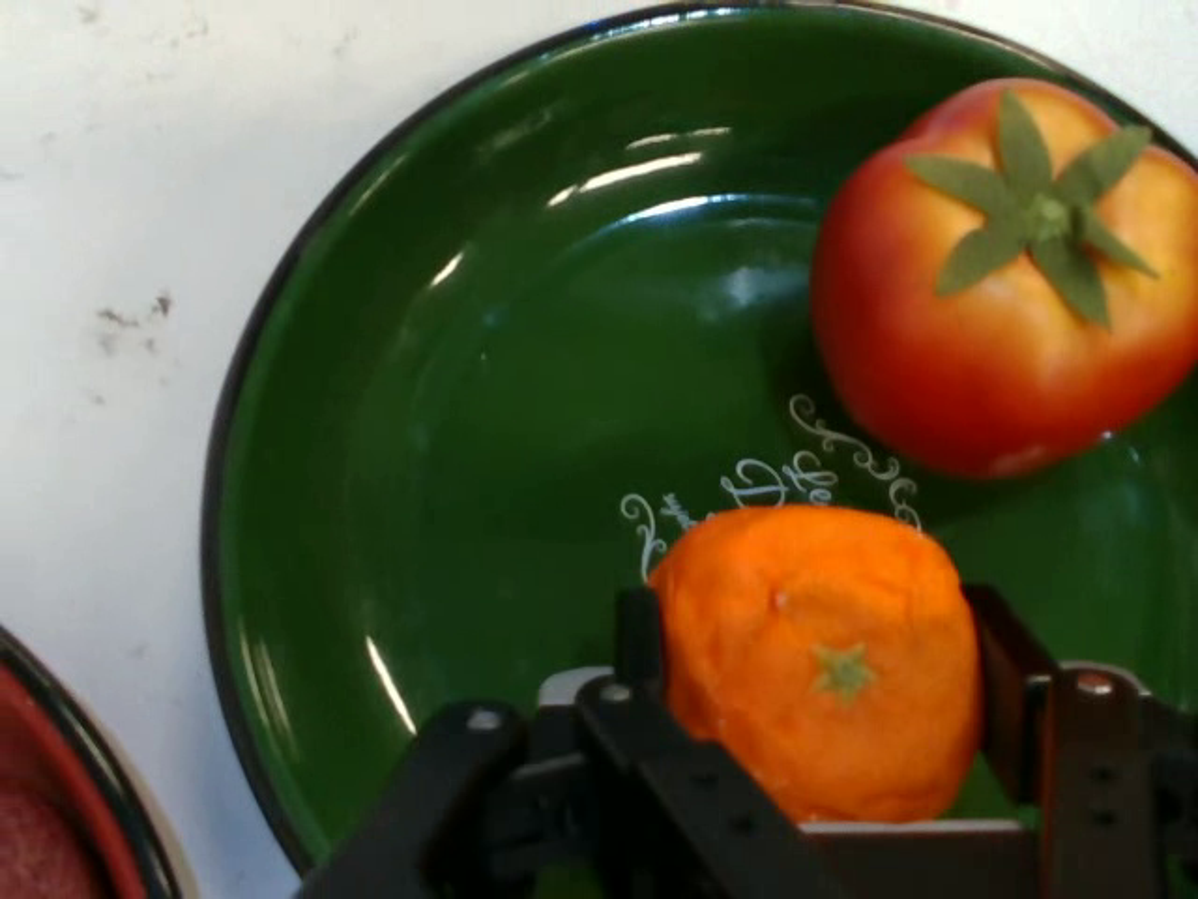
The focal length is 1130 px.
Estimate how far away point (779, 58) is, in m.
0.256
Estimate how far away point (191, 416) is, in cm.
25.7
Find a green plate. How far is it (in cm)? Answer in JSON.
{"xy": [526, 354], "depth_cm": 25.7}
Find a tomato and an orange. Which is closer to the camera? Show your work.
Tomato: at (996, 373), depth: about 19.8 cm
Orange: at (817, 622), depth: about 16.2 cm
Depths: 16.2 < 19.8
Closer: orange
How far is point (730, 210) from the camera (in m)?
0.268
